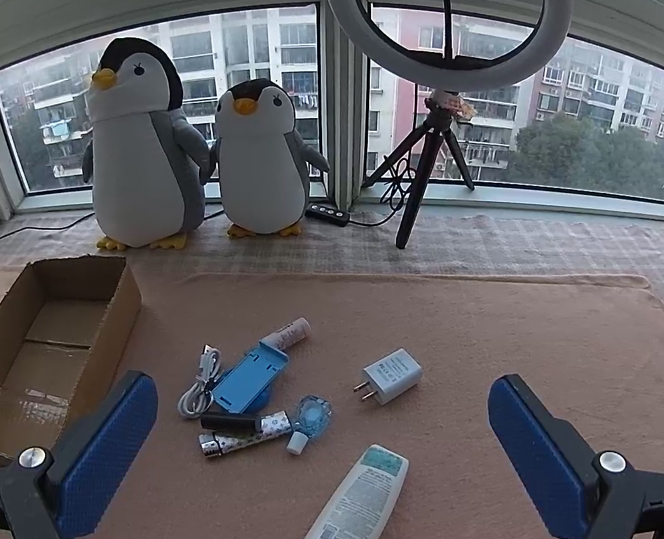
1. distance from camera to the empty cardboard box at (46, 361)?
About 35.9 cm
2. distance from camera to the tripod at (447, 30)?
About 36.0 cm
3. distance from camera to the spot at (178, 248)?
About 53.0 cm
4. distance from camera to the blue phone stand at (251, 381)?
About 34.5 cm
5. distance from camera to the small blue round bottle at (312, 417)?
About 32.3 cm
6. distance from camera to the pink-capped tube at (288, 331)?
About 39.2 cm
